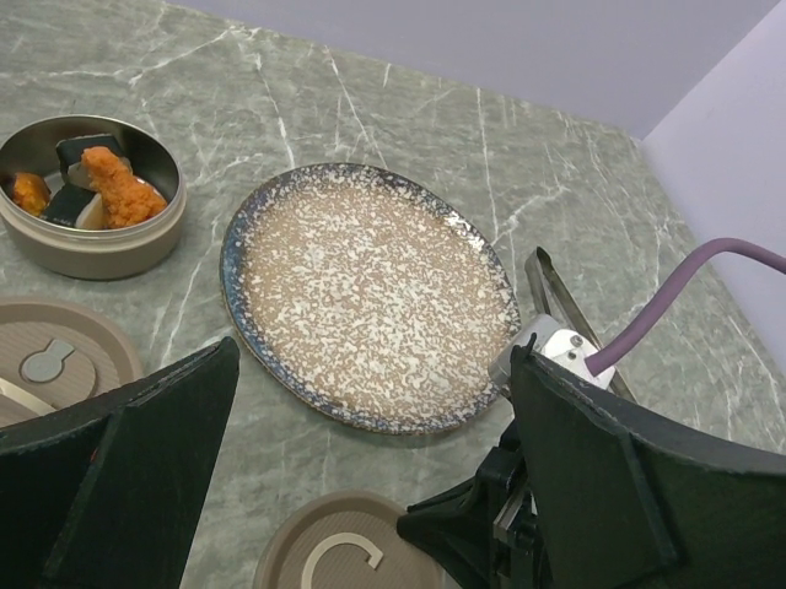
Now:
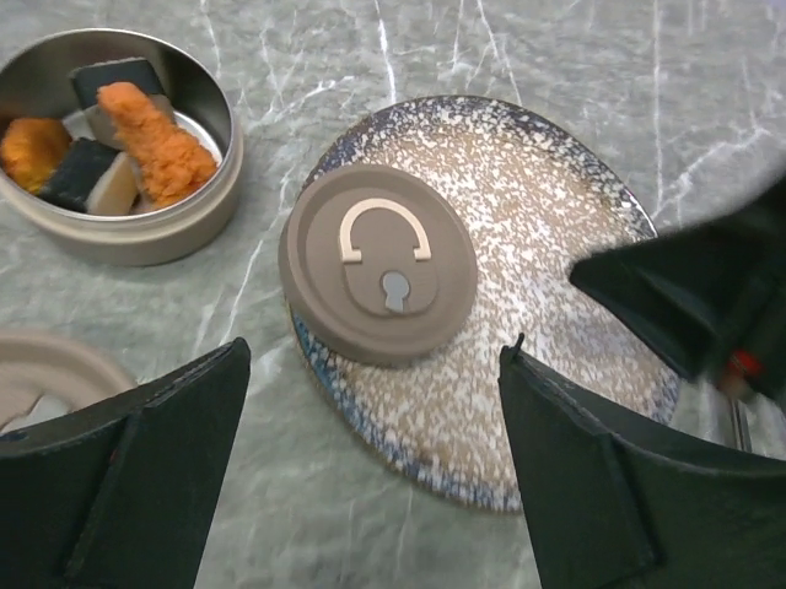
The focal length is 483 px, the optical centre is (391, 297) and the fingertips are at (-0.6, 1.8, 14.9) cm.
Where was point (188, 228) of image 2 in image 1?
[148, 244]
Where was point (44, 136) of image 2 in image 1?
[38, 184]
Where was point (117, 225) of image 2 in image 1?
[97, 236]
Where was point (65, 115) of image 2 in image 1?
[46, 175]
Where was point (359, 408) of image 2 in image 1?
[283, 368]
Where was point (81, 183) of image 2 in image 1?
[70, 211]
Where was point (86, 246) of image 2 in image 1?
[70, 256]
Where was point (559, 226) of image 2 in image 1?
[423, 249]
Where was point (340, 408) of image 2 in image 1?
[269, 366]
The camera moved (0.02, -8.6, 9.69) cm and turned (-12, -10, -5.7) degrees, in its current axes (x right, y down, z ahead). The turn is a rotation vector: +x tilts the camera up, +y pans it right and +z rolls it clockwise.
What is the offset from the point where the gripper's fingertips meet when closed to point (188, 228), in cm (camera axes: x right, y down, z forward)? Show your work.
In image 1: (148, 244)
Lens distortion: small
With the camera's turn undone = (148, 244) rotated by (12, 10, 5.7) degrees = (248, 125)
Disparity in y = 125 - 228 = -103 px
Pixels from centre = 125 - 297 = -172 px
Depth = (focal length × move down - pixels from centre × move ahead) / disparity = (483 × (-8.6) - (-172) × 9.69) / (-103) = (-4153.8 - (-1666.68)) / (-103) = -2487.12 / (-103) = 24.1 cm
Right of the camera = (x - centre x) × depth / focal length = (188 - 391) × 24.1 / 483 = -10.1 cm
Down from the camera = (y - centre y) × depth / focal length = (228 - 297) × 24.1 / 483 = -3.4 cm
From the fingertips = (right, down, depth) - fingertips = (-10.1, -3.4, 24.1) - (-0.6, 1.8, 14.9) = (-9.5, -5.2, 9.2) cm
Would closing now pinch that exact spot? no
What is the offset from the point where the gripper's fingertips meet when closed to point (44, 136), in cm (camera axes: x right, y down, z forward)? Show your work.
In image 1: (38, 184)
Lens distortion: small
With the camera's turn undone = (38, 184) rotated by (12, 10, 5.7) degrees = (150, 58)
Disparity in x = 150 - 44 = 106 px
Pixels from centre = 150 - 391 = -241 px
Depth = (focal length × move right - pixels from centre × move ahead) / disparity = (483 × 0.02 - (-241) × 9.69) / 106 = (9.66 - (-2335.29)) / 106 = 2344.95 / 106 = 22.1 cm
Right of the camera ≈ -16.1 cm
Down from the camera ≈ -7.5 cm
From the fingertips = (right, down, depth) - fingertips = (-16.1, -7.5, 22.1) - (-0.6, 1.8, 14.9) = (-15.5, -9.3, 7.2) cm
Would closing now pinch that exact spot? no
